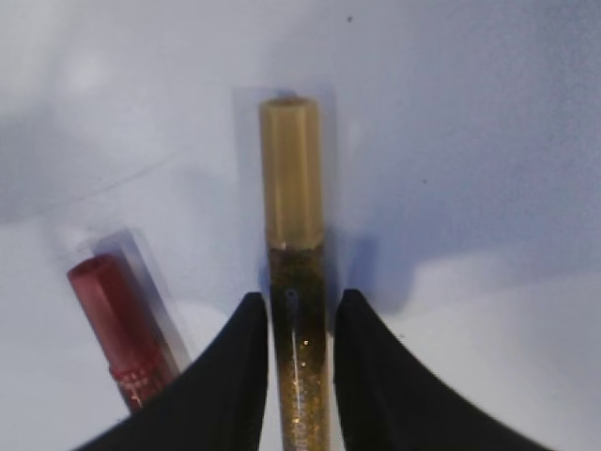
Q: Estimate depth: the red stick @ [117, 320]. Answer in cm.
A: 11.9 cm
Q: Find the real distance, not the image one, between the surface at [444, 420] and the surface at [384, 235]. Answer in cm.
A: 5.3 cm
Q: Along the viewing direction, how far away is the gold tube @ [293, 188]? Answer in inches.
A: 3.9 in
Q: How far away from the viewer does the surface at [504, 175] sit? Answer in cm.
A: 10.4 cm
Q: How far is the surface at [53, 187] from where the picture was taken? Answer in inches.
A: 4.6 in
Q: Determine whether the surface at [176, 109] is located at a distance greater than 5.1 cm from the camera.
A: yes
